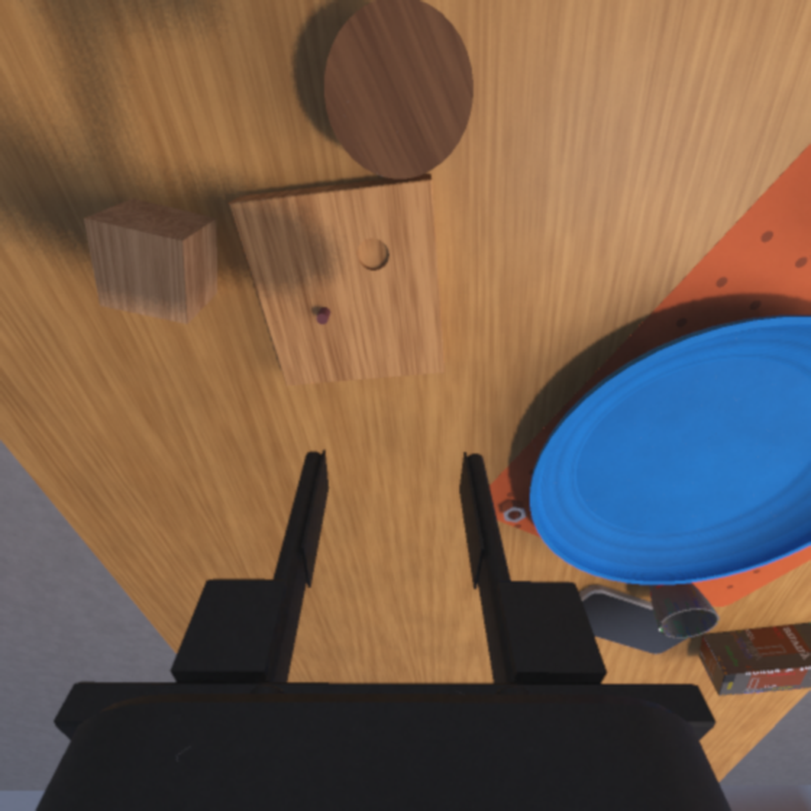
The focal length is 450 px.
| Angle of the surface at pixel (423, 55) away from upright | 90 degrees |
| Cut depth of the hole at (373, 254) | 0.4 centimeters |
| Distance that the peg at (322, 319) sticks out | 0.9 centimeters |
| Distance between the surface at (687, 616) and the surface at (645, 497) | 15.2 centimeters |
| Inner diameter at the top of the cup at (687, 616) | 4.5 centimeters |
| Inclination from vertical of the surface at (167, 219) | 0 degrees |
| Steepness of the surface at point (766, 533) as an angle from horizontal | 30 degrees |
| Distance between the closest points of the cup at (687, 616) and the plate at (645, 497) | 1.9 centimeters |
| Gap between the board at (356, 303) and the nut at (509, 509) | 13.9 centimeters |
